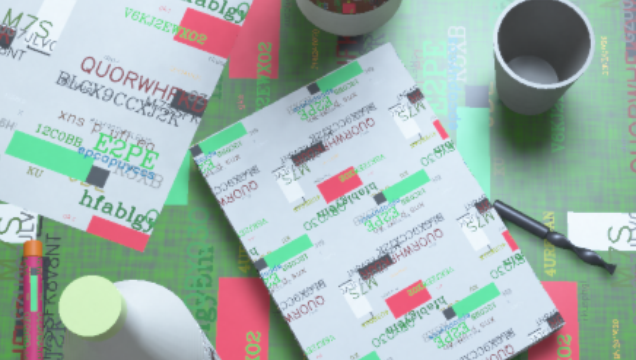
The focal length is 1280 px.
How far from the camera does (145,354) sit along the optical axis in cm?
69.8

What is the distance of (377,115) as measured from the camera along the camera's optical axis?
0.948 meters

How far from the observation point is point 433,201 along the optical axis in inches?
36.51

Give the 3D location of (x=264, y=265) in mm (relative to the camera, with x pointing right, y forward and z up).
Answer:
(-38, 917, -61)

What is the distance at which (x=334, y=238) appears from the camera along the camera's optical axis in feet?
3.024

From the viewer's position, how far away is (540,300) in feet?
2.965

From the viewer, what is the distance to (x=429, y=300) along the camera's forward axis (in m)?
0.906

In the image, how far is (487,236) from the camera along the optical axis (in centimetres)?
91.9

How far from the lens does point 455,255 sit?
3.003ft
